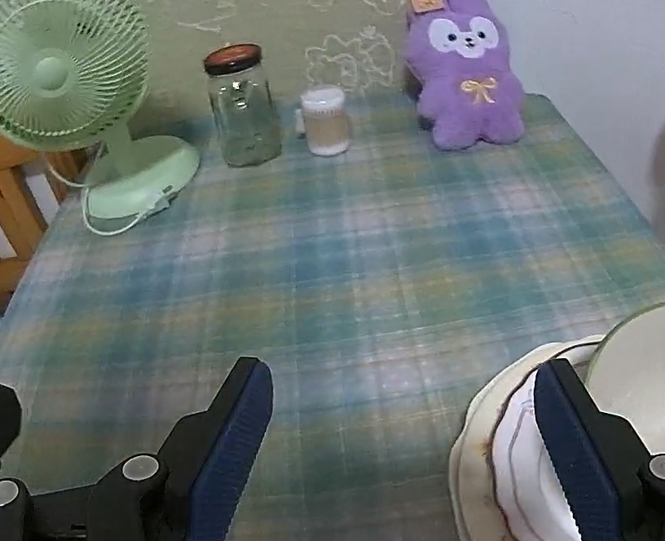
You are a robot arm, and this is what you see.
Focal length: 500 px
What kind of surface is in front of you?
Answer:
It is a table covered with a blue, green and yellow plaid cloth.
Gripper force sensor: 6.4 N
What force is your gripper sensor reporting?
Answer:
6.4 N
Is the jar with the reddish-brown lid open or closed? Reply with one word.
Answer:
Closed
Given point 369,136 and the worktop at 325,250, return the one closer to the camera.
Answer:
the worktop at 325,250
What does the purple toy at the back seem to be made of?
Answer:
It seems to be made of soft, fuzzy plush fabric.
